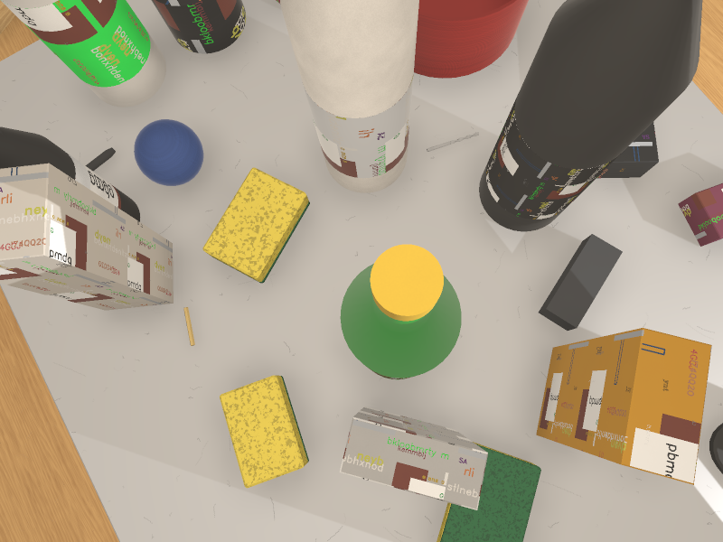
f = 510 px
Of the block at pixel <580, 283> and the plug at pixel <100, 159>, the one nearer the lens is the block.
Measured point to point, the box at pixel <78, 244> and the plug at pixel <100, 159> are 228 mm apart.
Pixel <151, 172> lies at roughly 501 mm from the camera.
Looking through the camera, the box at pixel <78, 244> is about 364 mm away.
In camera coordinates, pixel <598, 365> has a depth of 371 mm.
